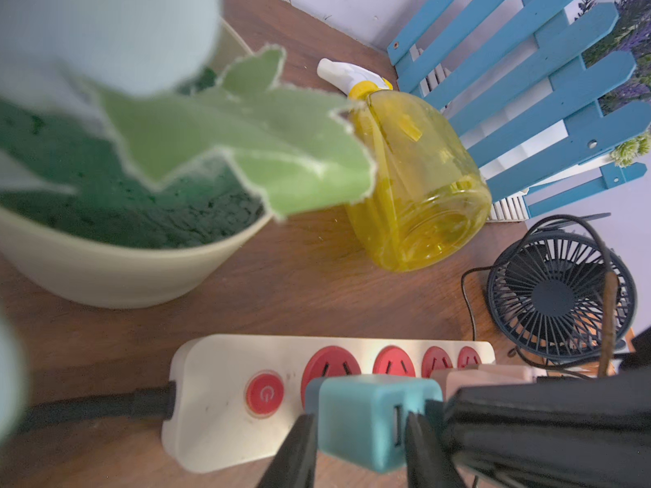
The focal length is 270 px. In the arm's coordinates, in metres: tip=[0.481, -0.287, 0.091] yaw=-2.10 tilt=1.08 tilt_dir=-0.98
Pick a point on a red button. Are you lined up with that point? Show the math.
Red button: pixel (265, 394)
Where the gripper would land if it went straight down: (319, 411)
Error right in the image ~ -0.014 m
Error up in the image ~ 0.007 m
Image right, in the arm's axes = (cos(yaw), sin(yaw)) = (cos(-2.10), sin(-2.10)) = (-0.505, -0.863)
Image up, in the arm's axes = (-sin(yaw), cos(yaw)) = (0.863, -0.505)
Move = error right * image right + error up * image up = -0.014 * (-0.505, -0.863) + 0.007 * (0.863, -0.505) = (0.013, 0.009) m
Target = tip + move = (0.481, -0.287) + (0.013, 0.009) = (0.494, -0.278) m
Length of the move = sqrt(0.013**2 + 0.009**2) = 0.016 m
Lined up (within 0.02 m)? 0.016 < 0.02, so yes
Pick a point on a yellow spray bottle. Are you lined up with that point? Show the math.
Yellow spray bottle: pixel (423, 201)
Where the gripper would land if it went straight down: (319, 411)
Error right in the image ~ 0.054 m
Error up in the image ~ 0.109 m
Image right, in the arm's axes = (cos(yaw), sin(yaw)) = (cos(-2.10), sin(-2.10)) = (-0.505, -0.863)
Image up, in the arm's axes = (-sin(yaw), cos(yaw)) = (0.863, -0.505)
Move = error right * image right + error up * image up = 0.054 * (-0.505, -0.863) + 0.109 * (0.863, -0.505) = (0.067, -0.102) m
Target = tip + move = (0.481, -0.287) + (0.067, -0.102) = (0.548, -0.389) m
Length of the move = sqrt(0.067**2 + (-0.102)**2) = 0.122 m
Lined up (within 0.02 m)? 0.122 >= 0.02, so no
